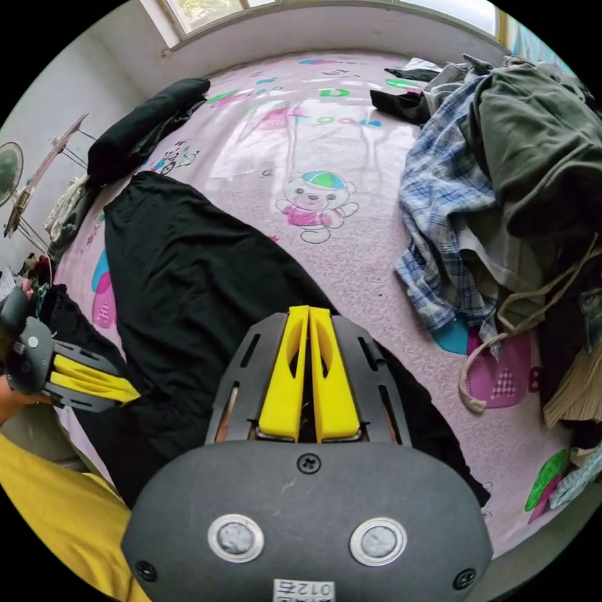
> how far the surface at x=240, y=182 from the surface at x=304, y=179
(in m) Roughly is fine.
about 0.09 m
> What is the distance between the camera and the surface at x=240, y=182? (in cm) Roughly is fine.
about 26 cm
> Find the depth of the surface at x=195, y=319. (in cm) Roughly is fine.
about 20 cm
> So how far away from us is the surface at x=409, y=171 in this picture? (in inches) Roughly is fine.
about 8 in
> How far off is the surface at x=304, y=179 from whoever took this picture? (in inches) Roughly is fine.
about 9 in
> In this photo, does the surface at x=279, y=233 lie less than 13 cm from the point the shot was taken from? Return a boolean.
false
